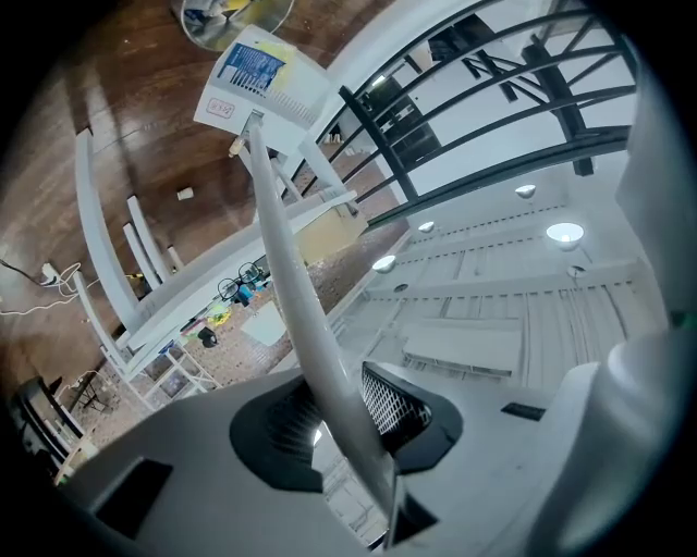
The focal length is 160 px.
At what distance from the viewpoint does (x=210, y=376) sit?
7.406 ft

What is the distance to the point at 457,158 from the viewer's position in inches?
144.48

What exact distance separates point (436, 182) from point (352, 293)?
14.796 feet

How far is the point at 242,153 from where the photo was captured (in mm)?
804

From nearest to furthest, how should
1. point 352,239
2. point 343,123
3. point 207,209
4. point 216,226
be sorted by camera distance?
point 352,239, point 207,209, point 216,226, point 343,123

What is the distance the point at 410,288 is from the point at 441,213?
11.396ft

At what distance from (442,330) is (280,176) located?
264.2 centimetres

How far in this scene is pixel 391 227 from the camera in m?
6.07

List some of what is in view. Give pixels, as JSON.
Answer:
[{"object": "can", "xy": [224, 15]}, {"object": "dustpan", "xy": [261, 77]}, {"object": "handle", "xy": [295, 293]}]

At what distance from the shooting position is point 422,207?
2.827 ft

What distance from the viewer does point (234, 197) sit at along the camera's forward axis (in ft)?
4.08

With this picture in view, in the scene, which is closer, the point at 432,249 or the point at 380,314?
the point at 380,314

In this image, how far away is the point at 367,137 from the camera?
389.8 centimetres

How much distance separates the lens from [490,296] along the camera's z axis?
7.489ft

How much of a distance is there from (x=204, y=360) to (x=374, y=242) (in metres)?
5.46

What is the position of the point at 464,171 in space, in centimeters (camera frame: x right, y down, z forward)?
(348.4, -311.2, 377.8)

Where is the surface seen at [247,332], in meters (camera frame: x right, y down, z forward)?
(-0.541, 0.310, 0.791)

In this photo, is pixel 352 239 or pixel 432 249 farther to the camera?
pixel 432 249
